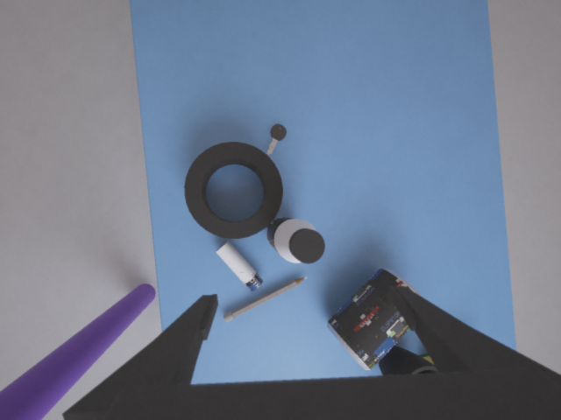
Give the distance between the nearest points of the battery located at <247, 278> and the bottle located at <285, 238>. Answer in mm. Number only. 38
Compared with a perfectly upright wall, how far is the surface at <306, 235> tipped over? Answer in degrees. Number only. 89
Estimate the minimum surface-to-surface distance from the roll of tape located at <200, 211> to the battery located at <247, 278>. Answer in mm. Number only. 7
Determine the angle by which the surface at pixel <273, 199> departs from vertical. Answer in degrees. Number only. 90
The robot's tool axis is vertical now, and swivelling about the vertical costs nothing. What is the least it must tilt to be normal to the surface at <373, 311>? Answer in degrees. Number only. 40
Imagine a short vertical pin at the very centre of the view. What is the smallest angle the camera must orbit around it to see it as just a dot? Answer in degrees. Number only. 9
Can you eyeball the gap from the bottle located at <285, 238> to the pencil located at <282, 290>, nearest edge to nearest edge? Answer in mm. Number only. 42
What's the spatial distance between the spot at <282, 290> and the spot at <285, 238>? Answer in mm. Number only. 134
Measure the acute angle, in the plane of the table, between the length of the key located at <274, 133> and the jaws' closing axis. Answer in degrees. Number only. 71
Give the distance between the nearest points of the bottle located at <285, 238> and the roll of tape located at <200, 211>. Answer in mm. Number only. 5
